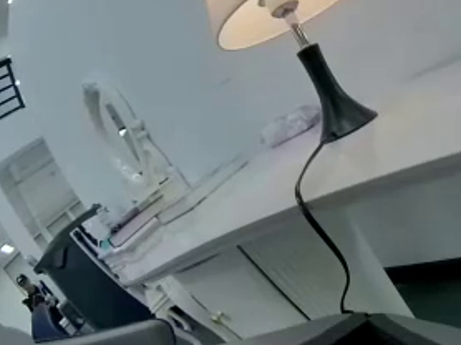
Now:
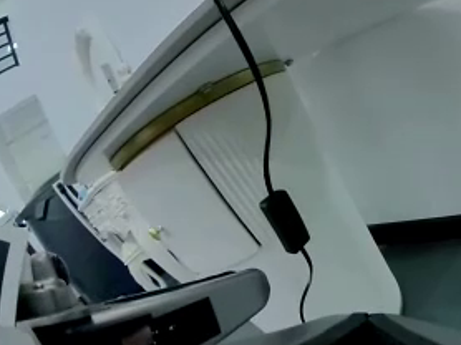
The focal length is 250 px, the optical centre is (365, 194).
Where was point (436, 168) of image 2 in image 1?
[448, 217]
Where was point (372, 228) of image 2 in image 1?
[389, 269]
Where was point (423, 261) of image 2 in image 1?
[439, 298]
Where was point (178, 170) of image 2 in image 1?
[237, 269]
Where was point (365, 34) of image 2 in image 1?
hidden
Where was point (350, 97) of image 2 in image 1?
hidden
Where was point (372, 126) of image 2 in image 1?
hidden
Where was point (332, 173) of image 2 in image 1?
[360, 242]
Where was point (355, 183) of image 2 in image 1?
[373, 231]
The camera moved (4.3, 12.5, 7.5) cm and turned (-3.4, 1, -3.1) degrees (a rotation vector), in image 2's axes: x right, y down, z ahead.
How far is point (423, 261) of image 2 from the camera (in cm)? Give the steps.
In image 1: (439, 298)
Lens distortion: too large to triangulate
Estimated depth ≈ 85.9 cm
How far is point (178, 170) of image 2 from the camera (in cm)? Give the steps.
In image 1: (237, 269)
Lens distortion: too large to triangulate
Estimated depth ≈ 31.0 cm
